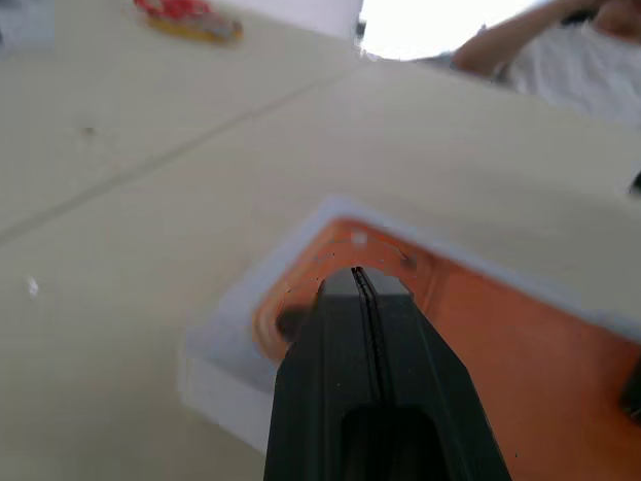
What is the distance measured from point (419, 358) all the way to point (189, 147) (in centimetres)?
22.5

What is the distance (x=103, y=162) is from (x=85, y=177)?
0.02 m

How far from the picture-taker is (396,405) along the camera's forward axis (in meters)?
0.06

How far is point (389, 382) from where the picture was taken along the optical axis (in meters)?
0.06

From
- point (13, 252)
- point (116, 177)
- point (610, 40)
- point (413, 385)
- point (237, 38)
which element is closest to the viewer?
point (413, 385)

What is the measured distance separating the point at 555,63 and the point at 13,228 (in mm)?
994

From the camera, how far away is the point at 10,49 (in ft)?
1.07

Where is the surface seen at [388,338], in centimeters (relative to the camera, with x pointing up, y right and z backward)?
(-1.6, 1.1, -6.7)

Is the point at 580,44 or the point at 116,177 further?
the point at 580,44

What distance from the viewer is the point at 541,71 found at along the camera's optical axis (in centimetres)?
84.9

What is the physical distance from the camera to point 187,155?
244mm

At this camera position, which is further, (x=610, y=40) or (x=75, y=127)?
(x=610, y=40)

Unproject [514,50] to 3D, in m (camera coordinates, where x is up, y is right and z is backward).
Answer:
(0.398, 0.408, -0.857)

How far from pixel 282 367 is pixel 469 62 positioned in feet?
3.12

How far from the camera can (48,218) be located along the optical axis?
0.18m

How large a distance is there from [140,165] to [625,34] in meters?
1.00

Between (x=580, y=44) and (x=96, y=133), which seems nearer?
(x=96, y=133)

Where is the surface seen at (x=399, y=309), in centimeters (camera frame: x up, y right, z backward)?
(-1.3, 1.4, -7.4)

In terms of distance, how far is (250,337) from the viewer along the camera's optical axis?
114 mm

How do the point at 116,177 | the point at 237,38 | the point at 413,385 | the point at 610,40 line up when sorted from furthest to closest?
the point at 610,40
the point at 237,38
the point at 116,177
the point at 413,385

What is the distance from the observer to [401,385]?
0.06m

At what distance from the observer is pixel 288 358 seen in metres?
0.07

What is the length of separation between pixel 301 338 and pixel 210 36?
1.515ft
